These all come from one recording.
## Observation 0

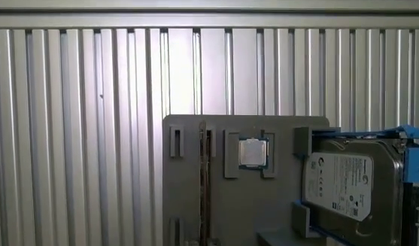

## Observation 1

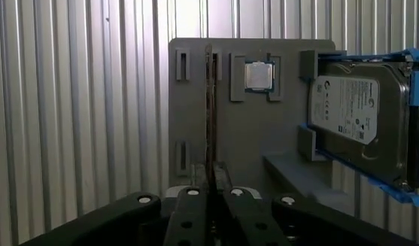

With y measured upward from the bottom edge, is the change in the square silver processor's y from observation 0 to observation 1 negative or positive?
positive

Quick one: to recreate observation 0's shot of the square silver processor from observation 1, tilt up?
yes

